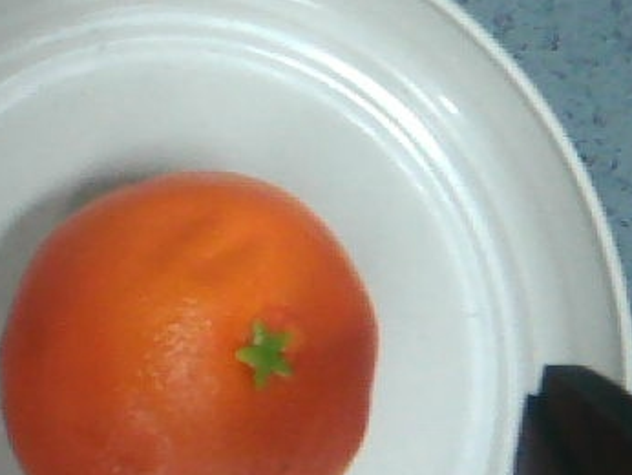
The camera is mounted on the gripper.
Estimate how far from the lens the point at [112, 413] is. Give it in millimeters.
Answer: approximately 141 millimeters
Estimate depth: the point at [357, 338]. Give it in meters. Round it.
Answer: approximately 0.16 meters
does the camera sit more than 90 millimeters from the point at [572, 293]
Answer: yes
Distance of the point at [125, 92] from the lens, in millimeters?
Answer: approximately 201 millimeters
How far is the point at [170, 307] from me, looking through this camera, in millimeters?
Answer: approximately 142 millimeters
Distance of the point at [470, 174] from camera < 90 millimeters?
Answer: no
